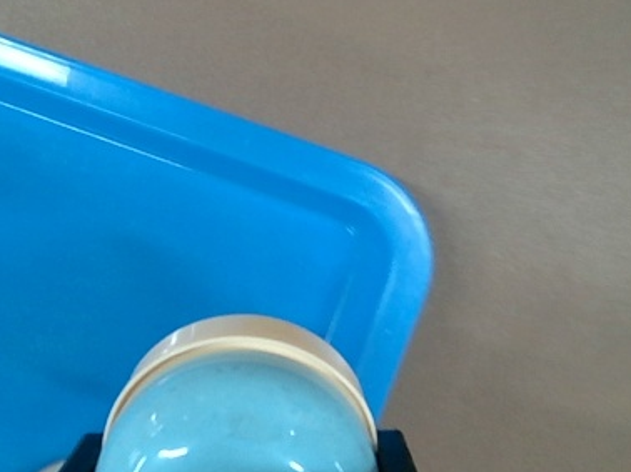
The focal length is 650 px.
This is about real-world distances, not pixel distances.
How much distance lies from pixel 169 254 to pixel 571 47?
0.569 feet

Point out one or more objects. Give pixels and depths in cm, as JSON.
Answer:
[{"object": "blue bell", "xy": [237, 469], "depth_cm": 11.7}]

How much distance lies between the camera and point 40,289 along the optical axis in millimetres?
256

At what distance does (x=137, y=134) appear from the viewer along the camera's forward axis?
0.777ft

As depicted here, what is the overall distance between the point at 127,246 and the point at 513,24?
0.562 feet

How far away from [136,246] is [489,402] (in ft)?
0.506

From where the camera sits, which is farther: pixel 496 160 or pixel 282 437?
pixel 496 160

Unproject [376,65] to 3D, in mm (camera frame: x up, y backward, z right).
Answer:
(65, -248, 23)

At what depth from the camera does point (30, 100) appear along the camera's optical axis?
24.0cm

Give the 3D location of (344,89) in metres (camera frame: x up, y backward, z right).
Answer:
(0.057, -0.249, 0.011)

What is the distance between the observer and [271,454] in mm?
119

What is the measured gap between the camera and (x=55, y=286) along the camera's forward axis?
0.255 meters

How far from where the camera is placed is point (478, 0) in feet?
0.803

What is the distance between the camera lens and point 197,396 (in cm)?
12.3

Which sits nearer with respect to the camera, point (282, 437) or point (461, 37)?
point (282, 437)

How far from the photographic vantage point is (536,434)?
0.264m

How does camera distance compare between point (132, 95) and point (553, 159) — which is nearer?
point (132, 95)

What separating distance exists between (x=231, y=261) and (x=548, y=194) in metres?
0.126
